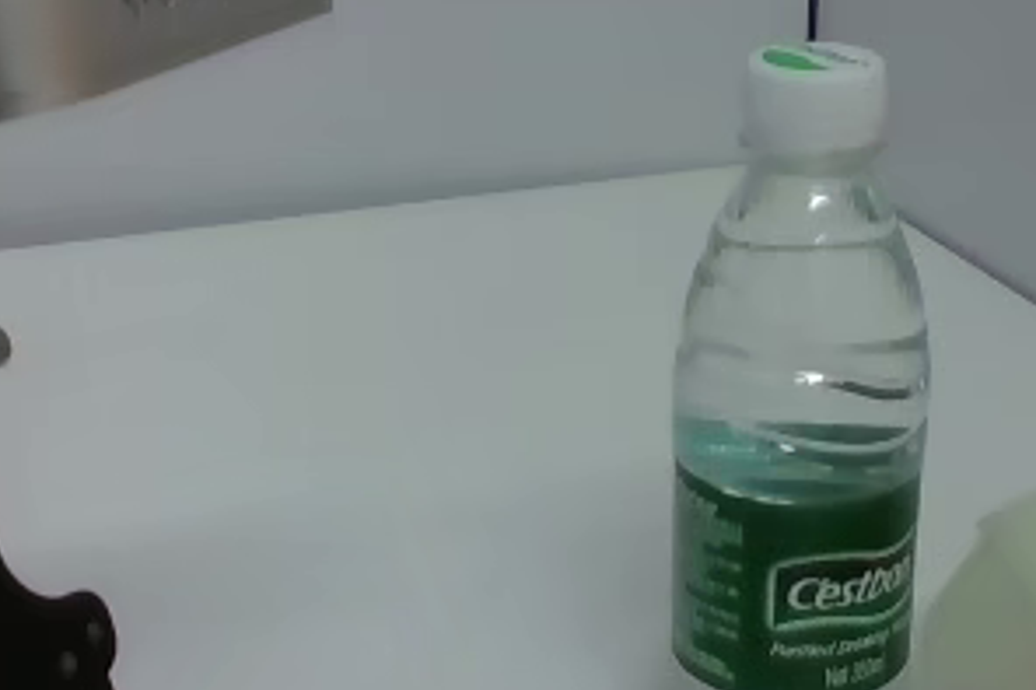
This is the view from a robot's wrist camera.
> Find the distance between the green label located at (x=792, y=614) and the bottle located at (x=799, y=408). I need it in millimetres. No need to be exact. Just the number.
50
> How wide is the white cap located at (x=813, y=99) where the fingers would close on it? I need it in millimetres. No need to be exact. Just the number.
30
